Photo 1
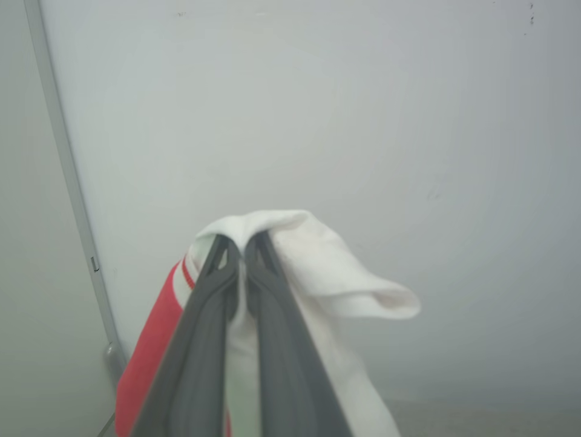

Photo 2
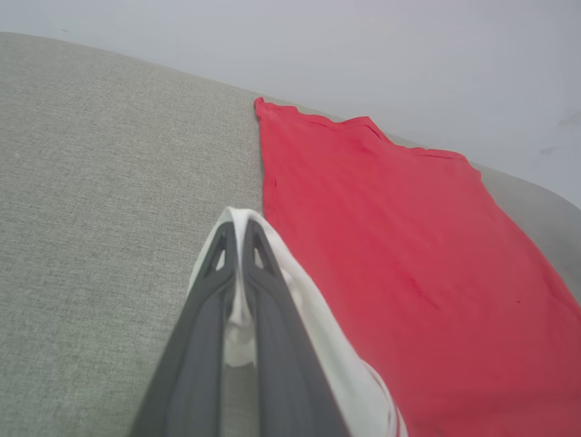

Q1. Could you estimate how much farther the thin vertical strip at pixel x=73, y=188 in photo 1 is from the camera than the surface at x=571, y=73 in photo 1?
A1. 10.5 centimetres farther.

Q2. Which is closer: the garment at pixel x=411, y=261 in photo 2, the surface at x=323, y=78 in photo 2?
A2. Closer: the garment at pixel x=411, y=261 in photo 2

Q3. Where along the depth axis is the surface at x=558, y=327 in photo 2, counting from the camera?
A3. About 29.6 centimetres from the camera.

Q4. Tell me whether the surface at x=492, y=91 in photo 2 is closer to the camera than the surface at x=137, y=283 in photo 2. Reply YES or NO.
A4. NO

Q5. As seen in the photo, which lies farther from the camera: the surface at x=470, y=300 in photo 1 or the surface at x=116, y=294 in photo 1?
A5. The surface at x=116, y=294 in photo 1, I'd say.

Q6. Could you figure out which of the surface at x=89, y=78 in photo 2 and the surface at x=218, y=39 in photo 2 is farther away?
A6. The surface at x=218, y=39 in photo 2, by depth.

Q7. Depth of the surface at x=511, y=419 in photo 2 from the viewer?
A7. Looks like 21.3 centimetres.

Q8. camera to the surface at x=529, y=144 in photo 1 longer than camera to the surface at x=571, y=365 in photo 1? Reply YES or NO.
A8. NO

